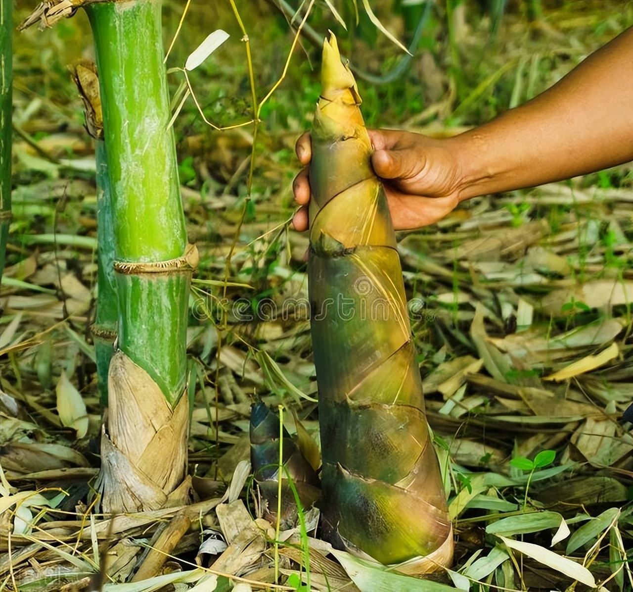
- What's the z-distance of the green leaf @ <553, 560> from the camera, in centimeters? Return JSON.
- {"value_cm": 86.1}
